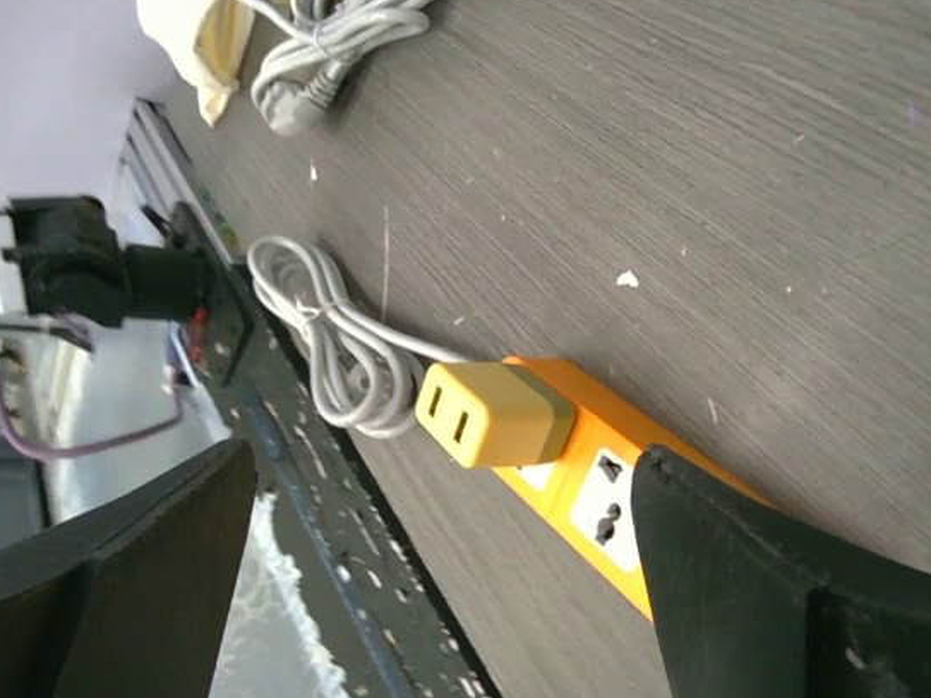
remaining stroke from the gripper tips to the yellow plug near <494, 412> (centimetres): 7.0
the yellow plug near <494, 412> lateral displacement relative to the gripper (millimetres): right 18
